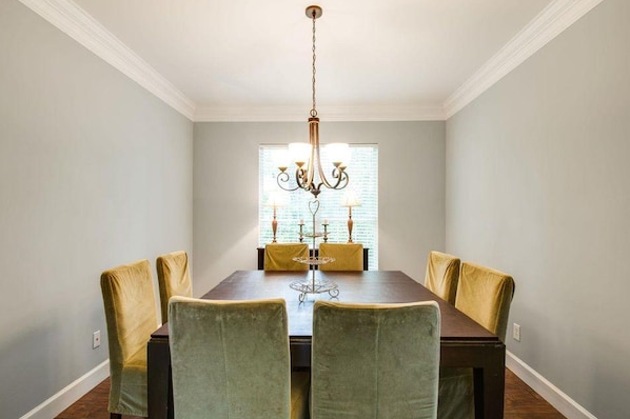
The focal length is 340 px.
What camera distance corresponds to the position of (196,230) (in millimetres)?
4315

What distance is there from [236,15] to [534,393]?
10.9ft

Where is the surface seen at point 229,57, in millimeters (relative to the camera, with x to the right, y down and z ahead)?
(-726, -1286, 2908)

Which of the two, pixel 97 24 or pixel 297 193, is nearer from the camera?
pixel 97 24

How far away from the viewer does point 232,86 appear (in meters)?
3.58

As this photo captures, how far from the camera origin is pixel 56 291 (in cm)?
213

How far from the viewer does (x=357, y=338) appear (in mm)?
1168

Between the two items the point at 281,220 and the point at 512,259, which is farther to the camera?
the point at 281,220

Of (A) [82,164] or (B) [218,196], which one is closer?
(A) [82,164]

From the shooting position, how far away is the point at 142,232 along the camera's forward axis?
10.3ft

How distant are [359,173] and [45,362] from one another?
347 cm

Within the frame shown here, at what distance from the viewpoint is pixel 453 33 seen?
8.31 feet

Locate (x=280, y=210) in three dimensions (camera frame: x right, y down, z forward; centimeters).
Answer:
(-44, 1, 438)

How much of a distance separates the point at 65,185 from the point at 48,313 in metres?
0.80

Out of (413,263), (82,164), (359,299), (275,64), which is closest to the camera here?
(359,299)

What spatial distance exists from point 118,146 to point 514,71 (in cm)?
325

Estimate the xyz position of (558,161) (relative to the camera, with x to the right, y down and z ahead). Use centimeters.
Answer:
(158, -31, 225)

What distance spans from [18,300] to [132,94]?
6.14 feet

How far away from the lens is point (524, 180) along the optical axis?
8.60ft

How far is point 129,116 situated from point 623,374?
3747 mm

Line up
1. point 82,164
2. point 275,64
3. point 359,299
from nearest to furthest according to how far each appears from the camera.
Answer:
point 359,299 → point 82,164 → point 275,64

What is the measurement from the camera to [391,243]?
425cm

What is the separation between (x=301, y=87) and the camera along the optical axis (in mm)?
3609
